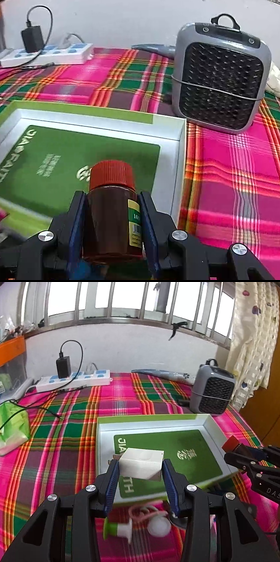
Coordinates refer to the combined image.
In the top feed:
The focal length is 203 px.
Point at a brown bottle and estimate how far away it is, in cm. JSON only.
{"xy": [108, 222], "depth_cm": 9.1}
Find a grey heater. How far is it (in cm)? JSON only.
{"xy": [221, 77], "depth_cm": 18.8}
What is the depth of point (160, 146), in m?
0.231
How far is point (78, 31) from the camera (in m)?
0.563
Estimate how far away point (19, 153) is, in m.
0.242
